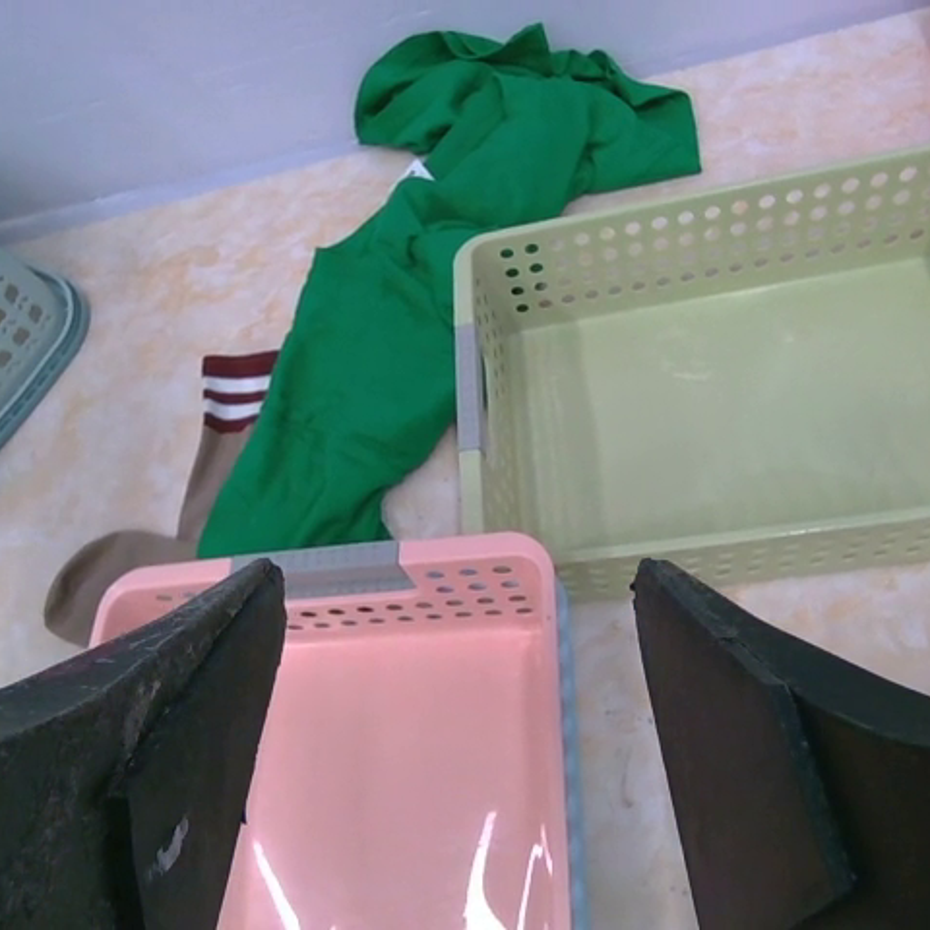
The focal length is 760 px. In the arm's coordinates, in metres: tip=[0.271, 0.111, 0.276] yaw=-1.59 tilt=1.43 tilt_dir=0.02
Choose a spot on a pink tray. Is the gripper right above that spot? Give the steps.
Pink tray: pixel (407, 808)
Spot straight below the gripper: (580, 744)
Gap right in the image ≈ -0.093 m
Gap up in the image ≈ -0.011 m
Image right, in the arm's axes = (cos(yaw), sin(yaw)) = (cos(-1.59), sin(-1.59)) = (-0.019, -1.000)
Image up, in the arm's axes = (-sin(yaw), cos(yaw)) = (1.000, -0.019)
Move = gap right × image right + gap up × image up = -0.093 × (-0.019, -1.000) + (-0.011) × (1.000, -0.019) = (-0.009, 0.093) m
New position = tip + move = (0.271, 0.111) + (-0.009, 0.093) = (0.262, 0.204) m
Length of the move = √((-0.009)² + 0.093²) = 0.093 m
Lined up (within 0.02 m)? 0.093 ≥ 0.02, so no
